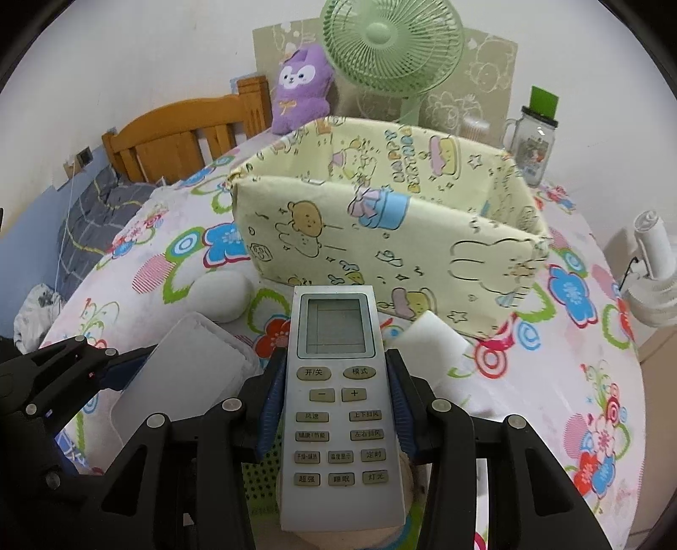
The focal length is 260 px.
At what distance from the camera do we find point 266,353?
17.4cm

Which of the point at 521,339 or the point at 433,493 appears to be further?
the point at 521,339

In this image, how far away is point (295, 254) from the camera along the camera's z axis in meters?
0.170

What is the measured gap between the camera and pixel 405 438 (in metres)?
0.074

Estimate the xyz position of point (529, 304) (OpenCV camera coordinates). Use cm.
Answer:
(17.5, 1.3, 18.9)

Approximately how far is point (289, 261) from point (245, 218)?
43 millimetres

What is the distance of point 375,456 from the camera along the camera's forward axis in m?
0.079

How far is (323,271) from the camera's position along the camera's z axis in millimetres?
173

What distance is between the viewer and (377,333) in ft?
0.393

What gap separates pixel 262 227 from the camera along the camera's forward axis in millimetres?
158

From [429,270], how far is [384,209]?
0.044 m

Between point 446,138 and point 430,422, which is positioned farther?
point 446,138

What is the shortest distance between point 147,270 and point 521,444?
32.8cm

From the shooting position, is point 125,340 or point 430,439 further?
point 125,340

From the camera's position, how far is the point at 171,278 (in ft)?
0.734

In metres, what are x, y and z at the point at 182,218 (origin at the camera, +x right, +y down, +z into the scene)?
(-0.205, -0.094, 0.293)

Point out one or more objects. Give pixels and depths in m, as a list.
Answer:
- yellow cartoon-print fabric bin (381,237): 0.132 m

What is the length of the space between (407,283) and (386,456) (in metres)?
0.100
